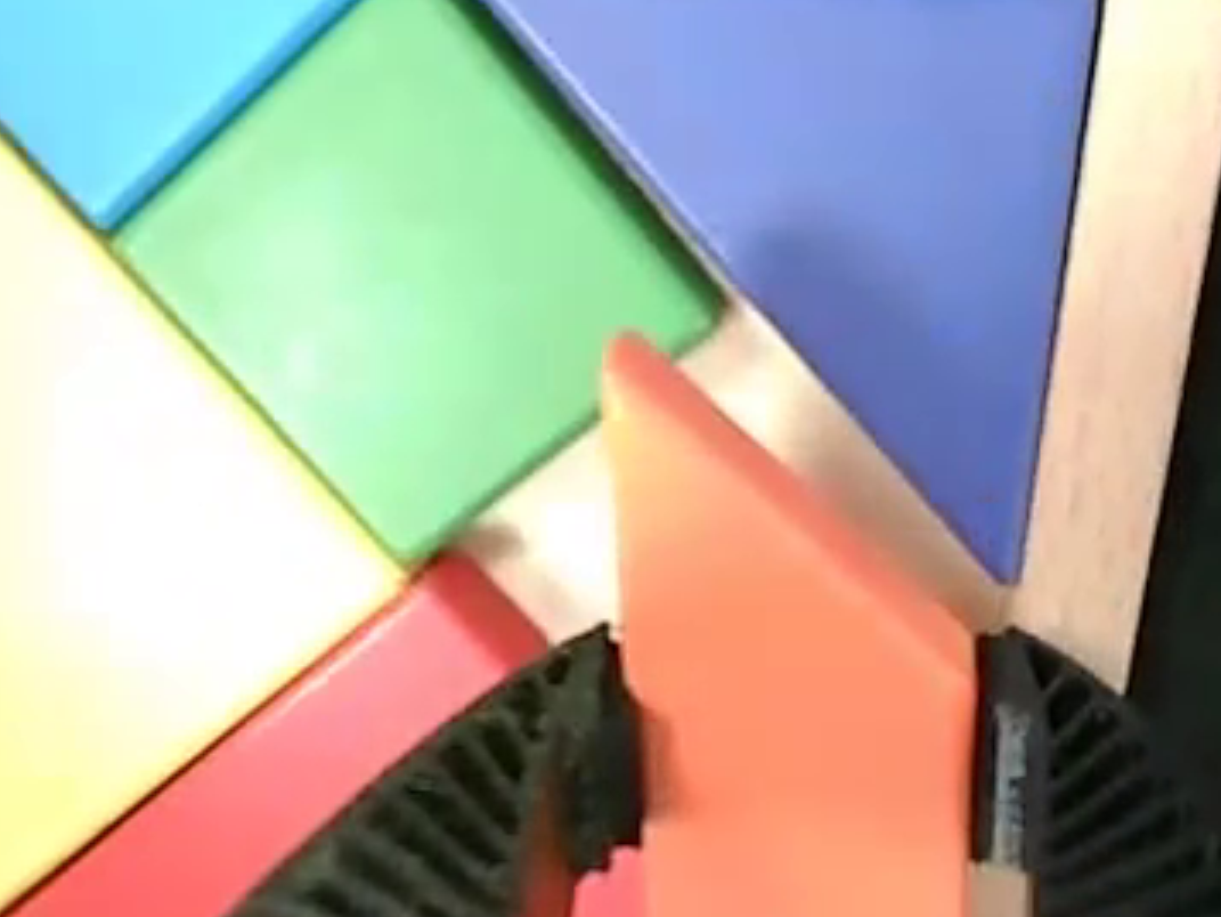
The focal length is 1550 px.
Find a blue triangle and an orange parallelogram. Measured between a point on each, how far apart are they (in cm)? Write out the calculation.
Blue triangle: at (70, 5), depth: about 12.3 cm
Orange parallelogram: at (788, 843), depth: about 12.5 cm
Difference across the image: about 8.7 cm
Depth difference = 12.5 - 12.3 = 0.2 cm
Total distance = sqrt(difference across the image^2 + depth difference^2) = sqrt(8.7^2 + 0.2^2) = 8.7 cm
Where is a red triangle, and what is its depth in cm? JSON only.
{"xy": [295, 781], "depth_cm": 14.6}
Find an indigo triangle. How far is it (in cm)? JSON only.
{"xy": [822, 128], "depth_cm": 12.1}
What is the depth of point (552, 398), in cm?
13.1
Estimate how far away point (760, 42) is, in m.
0.119
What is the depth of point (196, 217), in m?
0.128
